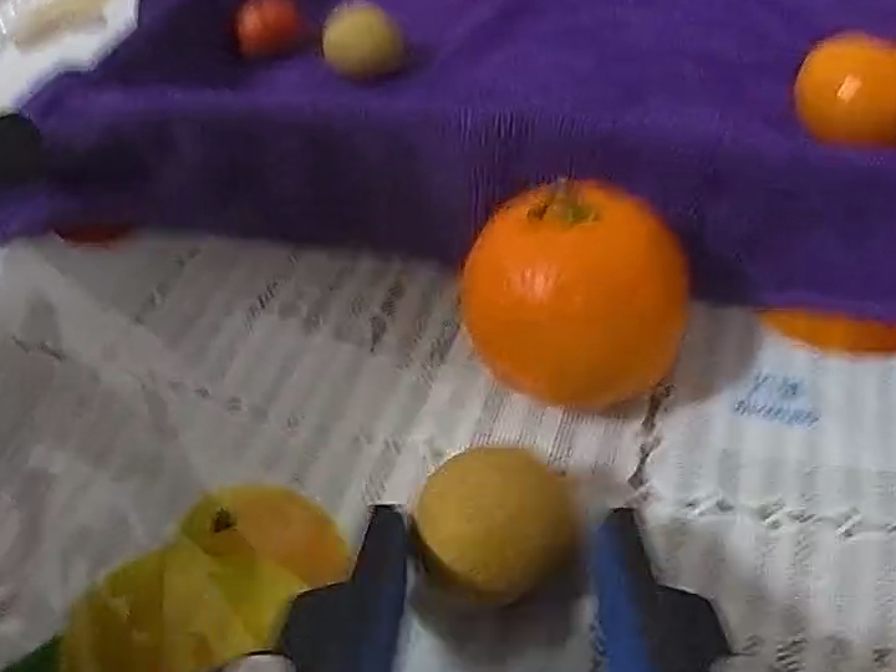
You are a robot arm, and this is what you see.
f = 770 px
How wide should I open the fingers to get around the orange near column 573, row 283? Tell me briefly.
Just about 4.2cm.
What depth does the camera see the orange near column 573, row 283 at? Tell me briefly.
About 13.1cm from the camera.
Depth-wise, the small fruit near column 856, row 92 or the purple towel near column 642, row 64: which comes first? Tell me briefly.
Looks like the small fruit.
